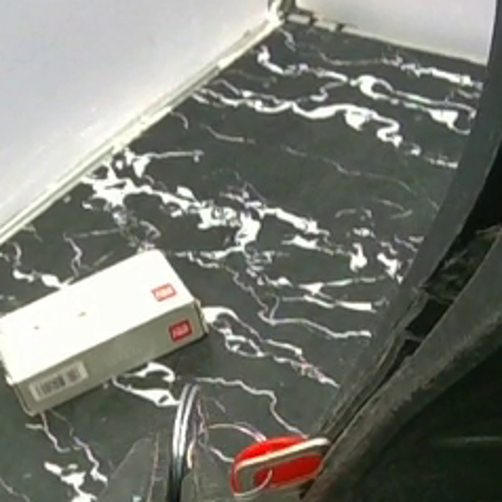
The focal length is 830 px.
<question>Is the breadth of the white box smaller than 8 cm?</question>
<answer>Yes</answer>
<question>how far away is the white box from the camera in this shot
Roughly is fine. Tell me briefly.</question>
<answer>The camera is 46 cm from the white box.</answer>
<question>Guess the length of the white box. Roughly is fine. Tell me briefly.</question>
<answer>It measures roughly 11 cm.</answer>
